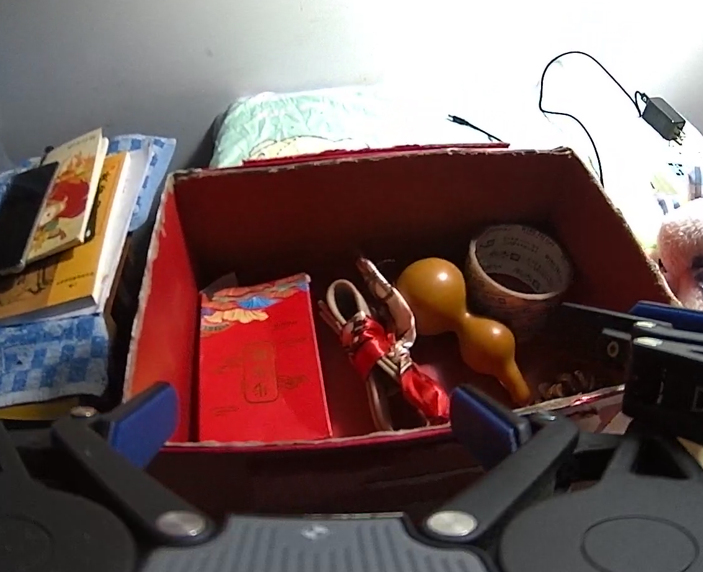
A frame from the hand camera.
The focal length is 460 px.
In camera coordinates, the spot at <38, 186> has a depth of 45.1 cm.
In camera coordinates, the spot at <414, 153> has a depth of 30.4 cm.
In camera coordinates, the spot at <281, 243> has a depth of 34.8 cm.
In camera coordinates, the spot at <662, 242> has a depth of 29.4 cm.
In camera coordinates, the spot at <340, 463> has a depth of 19.3 cm.
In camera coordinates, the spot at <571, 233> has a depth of 33.1 cm.
